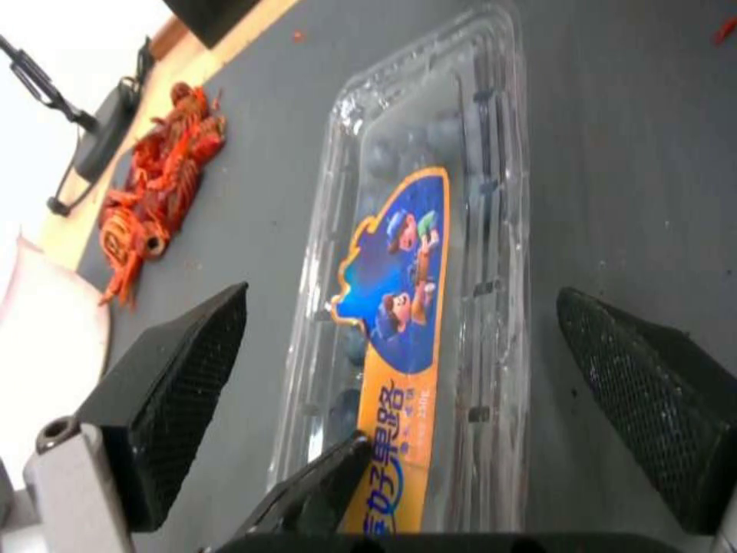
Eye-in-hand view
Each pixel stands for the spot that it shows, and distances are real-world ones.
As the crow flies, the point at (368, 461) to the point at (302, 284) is 11.7 centimetres.
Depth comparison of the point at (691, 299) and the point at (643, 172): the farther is the point at (643, 172).
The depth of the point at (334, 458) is 13.2 centimetres.
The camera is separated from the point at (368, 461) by 14.0 centimetres.
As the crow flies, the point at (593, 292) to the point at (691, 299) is 2.9 centimetres.
